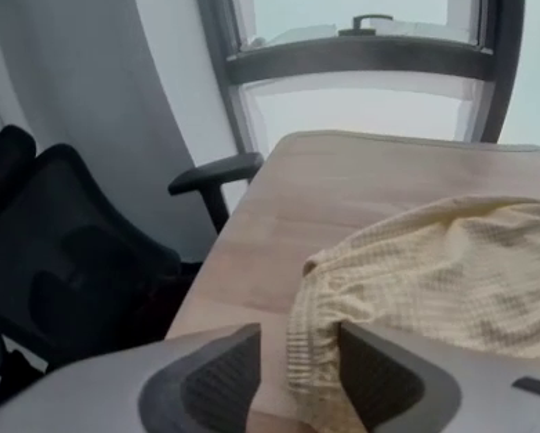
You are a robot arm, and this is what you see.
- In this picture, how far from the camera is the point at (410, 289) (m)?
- 0.140 meters
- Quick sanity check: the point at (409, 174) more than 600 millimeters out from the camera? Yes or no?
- No
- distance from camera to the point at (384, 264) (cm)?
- 16.3 centimeters
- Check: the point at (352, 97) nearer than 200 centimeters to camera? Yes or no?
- Yes
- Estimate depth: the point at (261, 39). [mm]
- 604 millimeters
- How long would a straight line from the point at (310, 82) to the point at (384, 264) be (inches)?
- 27.7 inches
